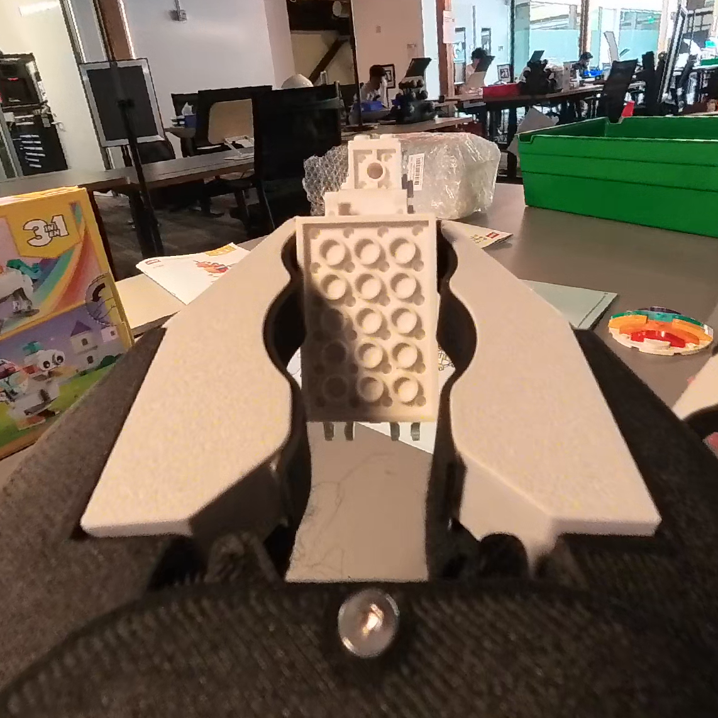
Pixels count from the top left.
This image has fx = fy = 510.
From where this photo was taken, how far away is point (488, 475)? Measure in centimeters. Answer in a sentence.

Relative to the camera, point (488, 475) sits at a depth of 7.1 cm.

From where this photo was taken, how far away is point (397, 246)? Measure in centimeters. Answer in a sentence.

Relative to the camera, point (397, 246) sits at a depth of 11.3 cm.

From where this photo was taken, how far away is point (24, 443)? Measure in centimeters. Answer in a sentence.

Relative to the camera, point (24, 443) sits at a depth of 32.1 cm.

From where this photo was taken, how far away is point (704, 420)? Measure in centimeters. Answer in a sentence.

Relative to the camera, point (704, 420) sits at a depth of 22.2 cm.

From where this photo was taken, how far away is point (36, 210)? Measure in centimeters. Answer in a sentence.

Relative to the camera, point (36, 210) sits at a depth of 28.2 cm.

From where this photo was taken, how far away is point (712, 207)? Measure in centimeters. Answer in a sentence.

Relative to the camera, point (712, 207) sits at a depth of 49.2 cm.

